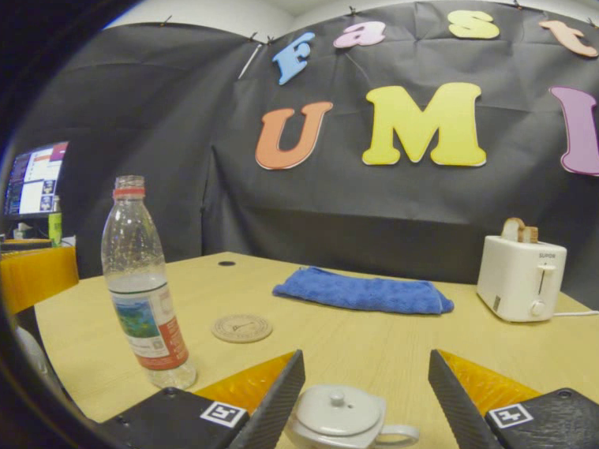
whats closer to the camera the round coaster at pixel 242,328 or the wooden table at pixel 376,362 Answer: The wooden table, it seems.
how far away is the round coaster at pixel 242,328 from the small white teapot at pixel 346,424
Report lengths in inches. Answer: Straight line: 11.0 inches.
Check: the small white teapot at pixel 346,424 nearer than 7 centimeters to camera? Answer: Nope.
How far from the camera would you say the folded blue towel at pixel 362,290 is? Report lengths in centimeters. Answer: About 48.3 centimeters from the camera.
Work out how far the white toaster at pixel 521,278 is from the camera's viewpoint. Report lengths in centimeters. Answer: Looks like 31.1 centimeters.
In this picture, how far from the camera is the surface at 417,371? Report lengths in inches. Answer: Roughly 8.8 inches.
